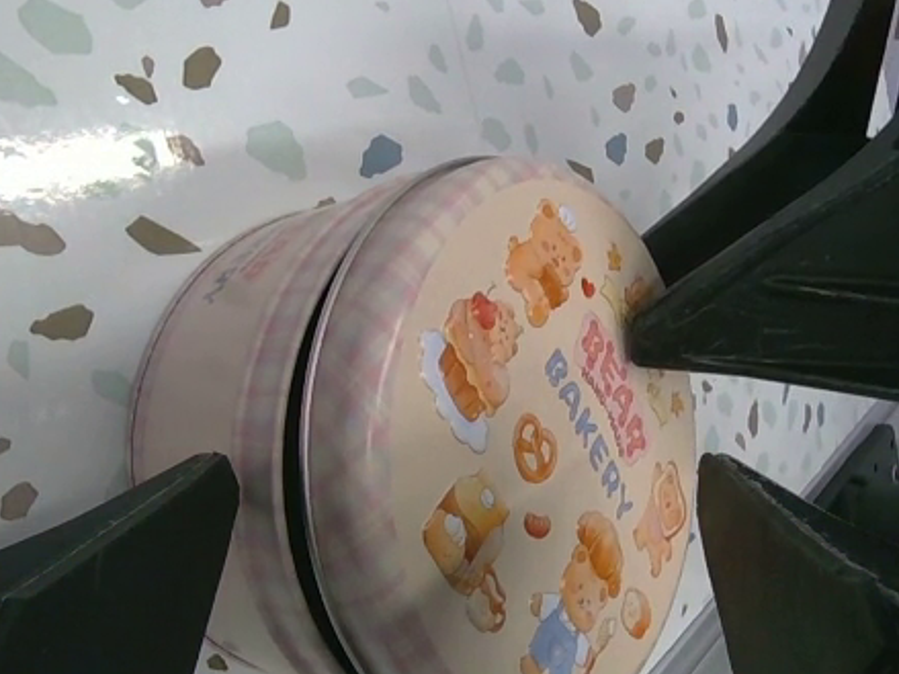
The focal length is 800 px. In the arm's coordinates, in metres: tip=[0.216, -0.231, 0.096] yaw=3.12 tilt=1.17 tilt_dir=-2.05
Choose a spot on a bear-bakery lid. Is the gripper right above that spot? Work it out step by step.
Bear-bakery lid: at (494, 396)
Where the gripper would land: (454, 469)
Offset right in the picture ~ 0.012 m
Offset up in the picture ~ 0.014 m
Picture right, in the arm's axes = (cos(yaw), sin(yaw)) = (cos(3.12), sin(3.12)) = (-1.000, 0.022)
Picture up, in the arm's axes = (-sin(yaw), cos(yaw)) = (-0.022, -1.000)
Move = offset right * picture right + offset up * picture up = 0.012 * (-1.000, 0.022) + 0.014 * (-0.022, -1.000) = (-0.012, -0.014) m
Target = tip + move = (0.216, -0.231) + (-0.012, -0.014) = (0.204, -0.245) m
Distance to move = sqrt((-0.012)**2 + (-0.014)**2) = 0.018 m
Lined up (within 0.02 m)? 0.018 < 0.02, so yes
